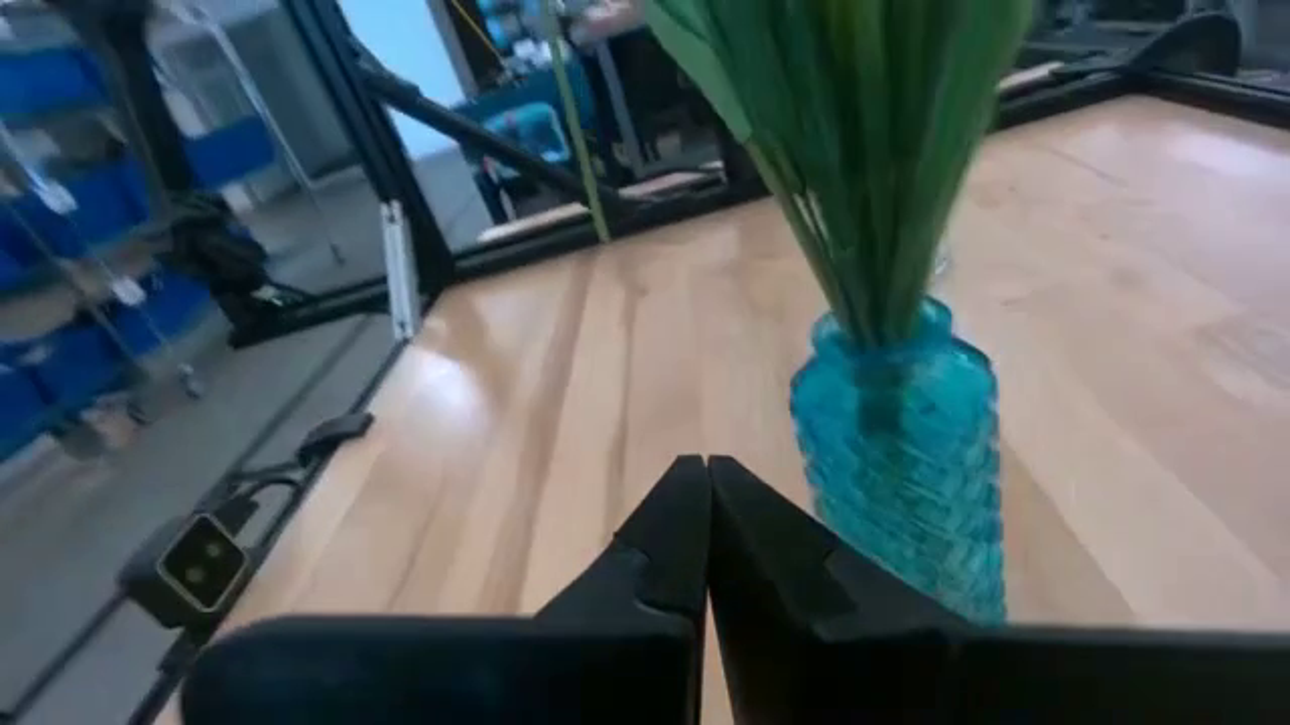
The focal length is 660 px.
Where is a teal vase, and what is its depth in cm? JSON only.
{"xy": [899, 474], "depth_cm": 16.4}
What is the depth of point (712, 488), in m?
0.091
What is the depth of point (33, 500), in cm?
280.2
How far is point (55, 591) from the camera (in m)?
2.114
